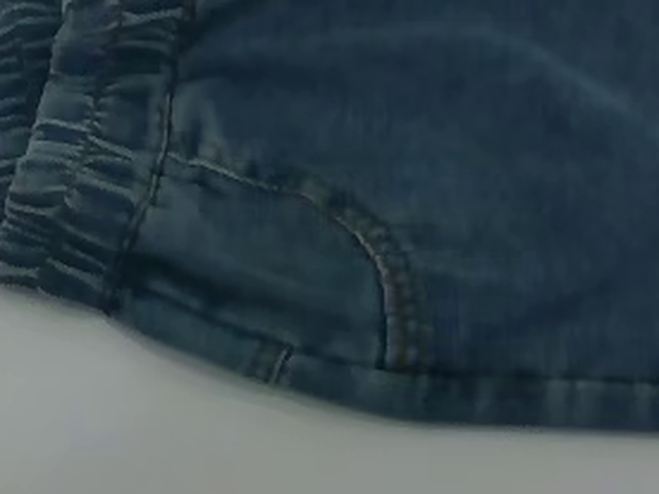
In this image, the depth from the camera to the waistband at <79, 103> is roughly 17.9 in.
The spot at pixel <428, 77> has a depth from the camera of 18.5 in.
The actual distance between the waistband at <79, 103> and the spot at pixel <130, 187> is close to 1.2 in.
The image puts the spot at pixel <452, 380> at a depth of 17.3 in.
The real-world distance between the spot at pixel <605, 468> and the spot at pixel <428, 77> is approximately 5.3 in.
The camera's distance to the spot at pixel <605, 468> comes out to 17.3 in.
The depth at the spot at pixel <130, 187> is 17.6 in.
